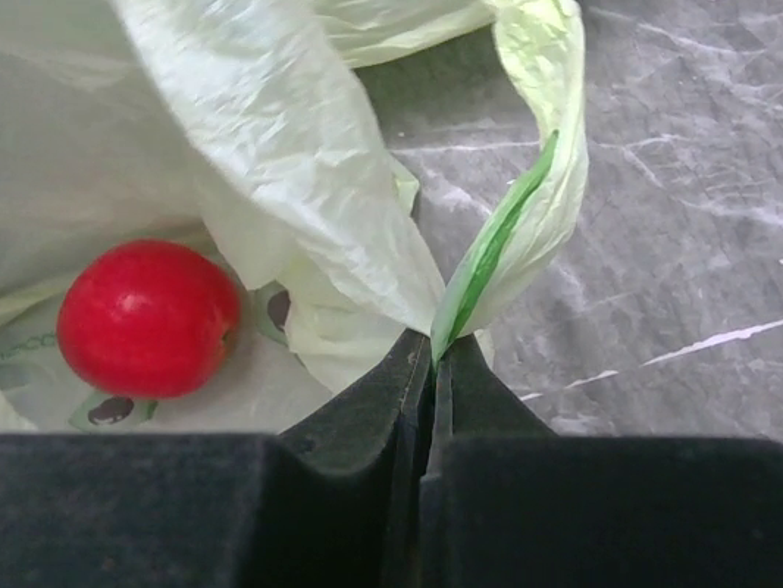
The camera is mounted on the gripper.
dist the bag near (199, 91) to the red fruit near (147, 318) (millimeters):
172
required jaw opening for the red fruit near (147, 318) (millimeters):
69
